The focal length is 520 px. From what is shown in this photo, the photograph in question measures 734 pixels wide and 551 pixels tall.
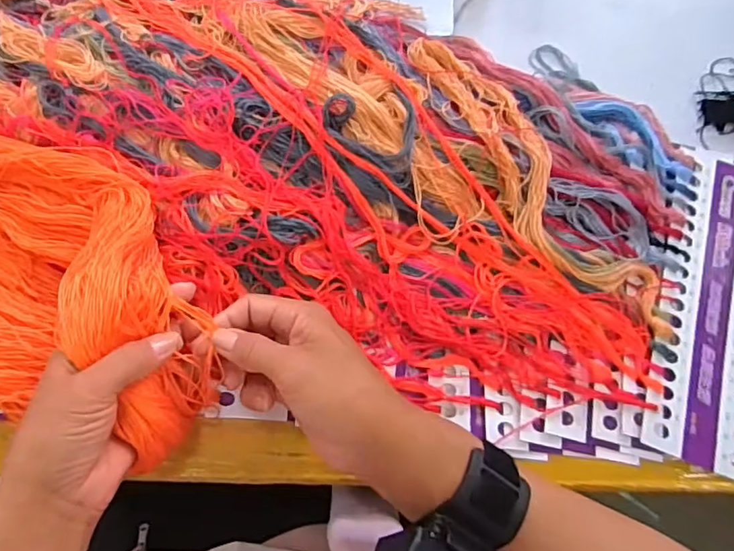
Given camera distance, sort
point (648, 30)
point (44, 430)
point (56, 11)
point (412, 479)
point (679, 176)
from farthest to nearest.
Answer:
1. point (648, 30)
2. point (679, 176)
3. point (56, 11)
4. point (412, 479)
5. point (44, 430)

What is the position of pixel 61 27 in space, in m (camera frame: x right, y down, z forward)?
(-0.253, -0.205, 0.380)

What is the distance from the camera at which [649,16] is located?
52.1 cm

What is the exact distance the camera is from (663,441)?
0.419m

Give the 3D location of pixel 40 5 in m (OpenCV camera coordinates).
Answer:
(-0.277, -0.229, 0.385)

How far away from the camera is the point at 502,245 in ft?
1.385

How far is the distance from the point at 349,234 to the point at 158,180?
15.1 cm

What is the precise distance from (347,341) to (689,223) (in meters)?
0.312

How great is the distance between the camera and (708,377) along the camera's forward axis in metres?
0.437

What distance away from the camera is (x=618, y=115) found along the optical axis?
471mm

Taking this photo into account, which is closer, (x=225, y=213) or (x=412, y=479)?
(x=412, y=479)

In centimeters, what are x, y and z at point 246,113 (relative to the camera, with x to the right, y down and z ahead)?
(-9.6, -12.7, 38.9)

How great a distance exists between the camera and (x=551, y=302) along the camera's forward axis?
1.368 ft

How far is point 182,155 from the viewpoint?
38.0cm

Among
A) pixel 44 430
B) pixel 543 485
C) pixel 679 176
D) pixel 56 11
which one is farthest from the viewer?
pixel 679 176

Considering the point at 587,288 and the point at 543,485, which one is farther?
the point at 587,288

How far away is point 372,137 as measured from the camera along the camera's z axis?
0.403 meters

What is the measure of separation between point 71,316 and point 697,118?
525mm

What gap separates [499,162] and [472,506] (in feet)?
0.803

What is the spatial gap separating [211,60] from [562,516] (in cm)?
39.2

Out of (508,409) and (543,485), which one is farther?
(508,409)

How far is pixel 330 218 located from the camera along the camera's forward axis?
38.7cm

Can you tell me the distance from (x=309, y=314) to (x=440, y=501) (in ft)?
0.401
